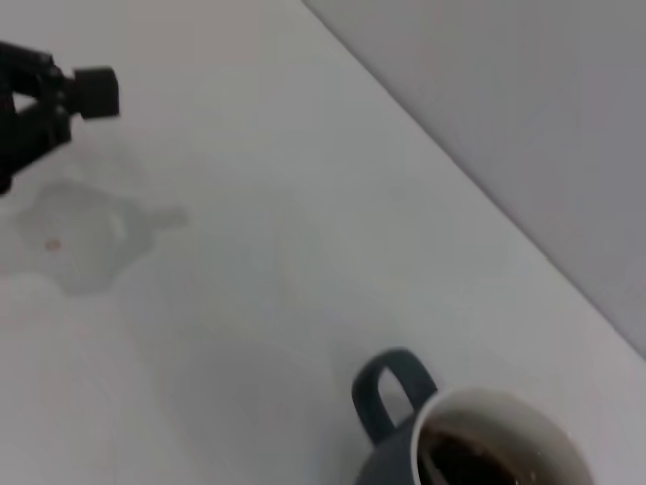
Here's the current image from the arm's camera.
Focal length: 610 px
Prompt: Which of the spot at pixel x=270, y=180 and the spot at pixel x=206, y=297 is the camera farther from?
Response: spot at pixel x=270, y=180

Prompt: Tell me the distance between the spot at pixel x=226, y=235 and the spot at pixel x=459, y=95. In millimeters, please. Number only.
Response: 210

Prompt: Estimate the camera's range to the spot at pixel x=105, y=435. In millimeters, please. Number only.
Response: 288

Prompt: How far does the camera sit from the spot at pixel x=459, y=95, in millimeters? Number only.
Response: 463

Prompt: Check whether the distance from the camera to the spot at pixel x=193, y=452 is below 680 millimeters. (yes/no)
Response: Yes.

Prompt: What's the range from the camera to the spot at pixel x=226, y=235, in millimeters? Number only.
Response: 384

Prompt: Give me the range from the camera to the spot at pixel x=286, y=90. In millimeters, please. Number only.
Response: 500

